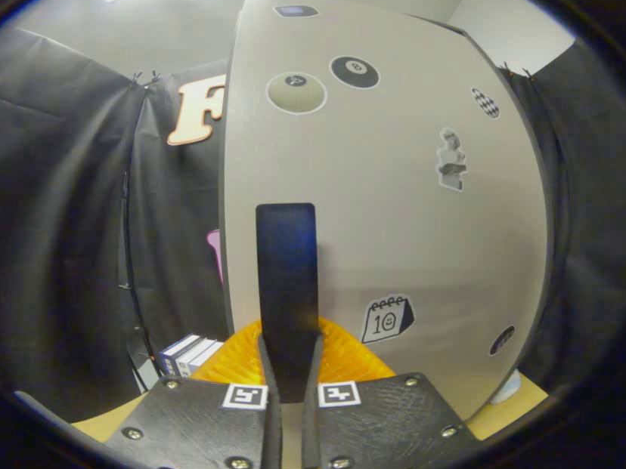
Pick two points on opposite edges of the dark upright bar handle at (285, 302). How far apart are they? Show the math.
Physical size ≈ 2.7 cm
Edges: (260, 304), (318, 301)
Apparent size = sqrt((318 - 260)^2 + (304 - 301)^2) = 58 px
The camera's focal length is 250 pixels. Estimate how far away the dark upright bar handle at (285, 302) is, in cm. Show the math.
Distance from the camera = focal length * physical size / apparent size = 250 * 2.7 / 58 = 11.6 cm
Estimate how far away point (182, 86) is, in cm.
50.6
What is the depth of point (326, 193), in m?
0.159
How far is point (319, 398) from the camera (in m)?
0.060
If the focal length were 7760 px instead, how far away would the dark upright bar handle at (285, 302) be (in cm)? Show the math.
Distance from the camera = focal length * physical size / apparent size = 7760 * 2.7 / 58 = 361.2 cm
